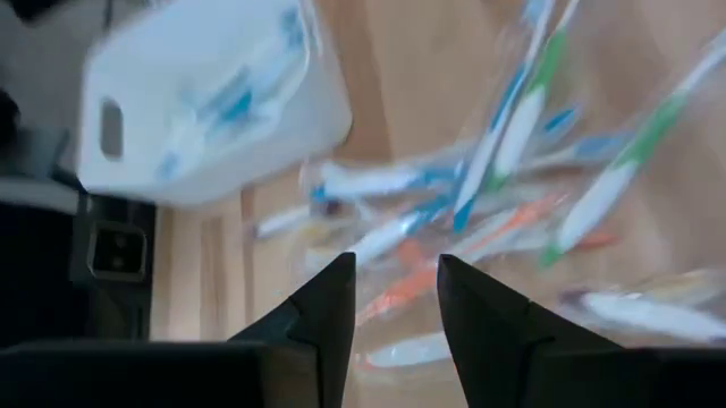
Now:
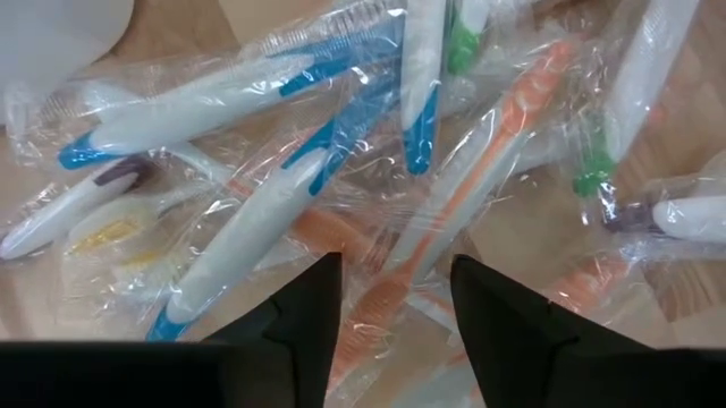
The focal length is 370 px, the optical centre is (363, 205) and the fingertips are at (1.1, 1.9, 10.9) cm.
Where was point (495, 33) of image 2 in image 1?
[517, 179]
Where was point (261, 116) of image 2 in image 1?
[395, 194]
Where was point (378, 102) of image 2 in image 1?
[449, 198]
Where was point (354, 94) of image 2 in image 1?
[439, 193]
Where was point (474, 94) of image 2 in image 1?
[499, 205]
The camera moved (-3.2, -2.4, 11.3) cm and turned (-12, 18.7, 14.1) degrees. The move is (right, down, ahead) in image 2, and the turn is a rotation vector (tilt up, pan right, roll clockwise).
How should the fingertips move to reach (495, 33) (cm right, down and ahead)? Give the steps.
Match in image 1: (517, 179)
Lens distortion: small
With the camera's turn undone = (517, 179) rotated by (12, -18.7, -14.1) degrees = (373, 82)
Disparity in x = 373 - 495 = -122 px
Pixels from centre = 373 - 363 = 10 px
Depth = (focal length * move right - pixels from centre * move ahead) / disparity = (370 * (-3.2) - 10 * 11.3) / (-122) = (-1184 - 113) / (-122) = -1297 / (-122) = 10.6 cm
Right of the camera = (x - centre x) * depth / focal length = (495 - 363) * 10.6 / 370 = 3.8 cm
Down from the camera = (y - centre y) * depth / focal length = (33 - 205) * 10.6 / 370 = -4.9 cm
Offset = (right, down, depth) - fingertips = (3.8, -4.9, 10.6) - (1.1, 1.9, 10.9) = (2.7, -6.8, -0.3) cm
Would closing now pinch that exact spot? no
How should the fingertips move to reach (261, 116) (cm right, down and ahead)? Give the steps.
Match in image 1: (395, 194)
Lens distortion: small
With the camera's turn undone = (395, 194) rotated by (12, -18.7, -14.1) degrees = (258, 121)
Disparity in y = 121 - 116 = 5 px, too small to triangulate
Depth by eye ≈ 12.2 cm
Right of the camera = (x - centre x) * depth / focal length = (261 - 363) * 12.2 / 370 = -3.4 cm
Down from the camera = (y - centre y) * depth / focal length = (116 - 205) * 12.2 / 370 = -2.9 cm
Offset = (right, down, depth) - fingertips = (-3.4, -2.9, 12.2) - (1.1, 1.9, 10.9) = (-4.5, -4.8, 1.3) cm
Would closing now pinch that exact spot? no
